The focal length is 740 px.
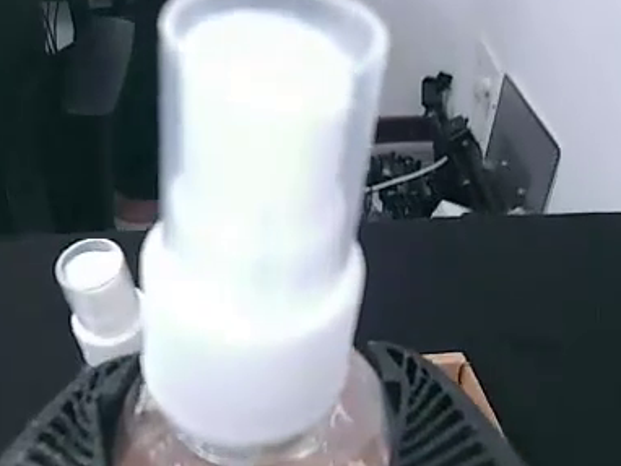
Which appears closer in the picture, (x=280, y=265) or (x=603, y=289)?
(x=280, y=265)

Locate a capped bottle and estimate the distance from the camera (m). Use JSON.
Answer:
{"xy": [254, 254], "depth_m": 0.084}

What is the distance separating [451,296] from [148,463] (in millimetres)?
288

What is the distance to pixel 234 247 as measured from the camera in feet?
0.274

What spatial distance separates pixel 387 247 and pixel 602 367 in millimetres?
123

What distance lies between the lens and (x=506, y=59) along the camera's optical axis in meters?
1.206

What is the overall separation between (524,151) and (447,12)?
1.276ft

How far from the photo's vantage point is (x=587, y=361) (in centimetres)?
34.7

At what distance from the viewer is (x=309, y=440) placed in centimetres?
10.2

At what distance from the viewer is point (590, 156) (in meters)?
0.987

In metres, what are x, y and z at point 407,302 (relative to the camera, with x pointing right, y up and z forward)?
(0.049, -0.035, 0.372)

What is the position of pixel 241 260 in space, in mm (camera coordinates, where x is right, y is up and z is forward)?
(-8, -3, 84)

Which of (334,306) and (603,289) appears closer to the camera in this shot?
(334,306)

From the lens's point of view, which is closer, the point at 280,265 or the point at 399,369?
the point at 280,265

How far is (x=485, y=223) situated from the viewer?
1.376ft

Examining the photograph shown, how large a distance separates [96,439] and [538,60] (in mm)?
1095

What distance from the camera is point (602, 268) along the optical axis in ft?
1.288

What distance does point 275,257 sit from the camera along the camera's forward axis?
0.084m
